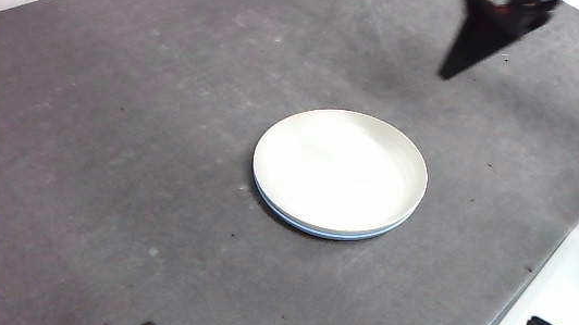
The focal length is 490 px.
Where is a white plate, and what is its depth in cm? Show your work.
Location: (340, 171)
Edges: (254, 172), (426, 172)
Apparent span = 426 - 254 = 172 px
True span ~ 20.6 cm
Distance from the camera = focal length * true span / apparent span = 490 * 20.6 / 172 = 58.7 cm
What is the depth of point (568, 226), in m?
0.61
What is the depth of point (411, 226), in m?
0.57
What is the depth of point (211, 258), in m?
0.51
